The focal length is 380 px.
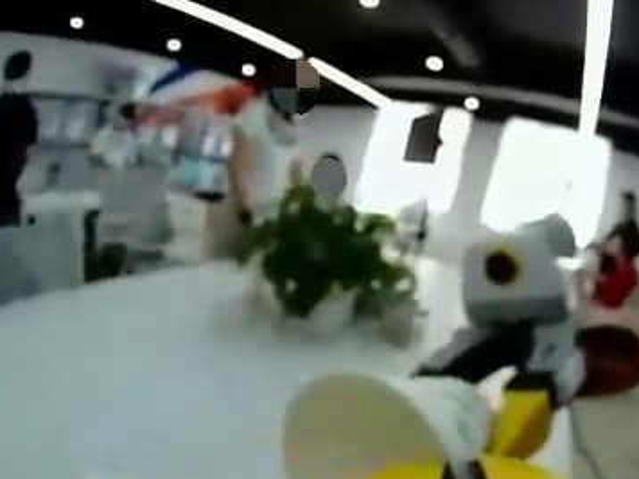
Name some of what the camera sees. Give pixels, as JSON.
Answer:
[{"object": "white worktop", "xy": [56, 375]}, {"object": "white paper cup", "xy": [379, 429]}]

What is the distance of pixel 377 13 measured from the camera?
11.394 ft

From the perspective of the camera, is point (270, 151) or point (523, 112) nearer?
point (270, 151)

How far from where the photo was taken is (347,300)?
839mm

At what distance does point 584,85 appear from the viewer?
322.3cm

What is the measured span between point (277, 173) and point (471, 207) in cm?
405.8

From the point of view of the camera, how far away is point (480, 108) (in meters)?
5.005

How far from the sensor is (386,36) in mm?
3972

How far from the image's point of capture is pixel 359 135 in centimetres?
605.9

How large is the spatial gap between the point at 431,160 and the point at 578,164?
3451 mm

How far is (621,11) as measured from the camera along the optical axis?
1.886m

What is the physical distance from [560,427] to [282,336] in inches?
23.49

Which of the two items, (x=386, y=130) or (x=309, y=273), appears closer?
(x=309, y=273)

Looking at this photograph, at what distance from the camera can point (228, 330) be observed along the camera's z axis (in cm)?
81.5

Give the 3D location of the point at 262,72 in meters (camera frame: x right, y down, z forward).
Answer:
(-1.087, -2.646, 5.745)

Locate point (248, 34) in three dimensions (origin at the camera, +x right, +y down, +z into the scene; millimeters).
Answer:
(-970, -2244, 3813)

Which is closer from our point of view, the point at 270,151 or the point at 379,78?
the point at 270,151

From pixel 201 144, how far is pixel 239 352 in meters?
4.608
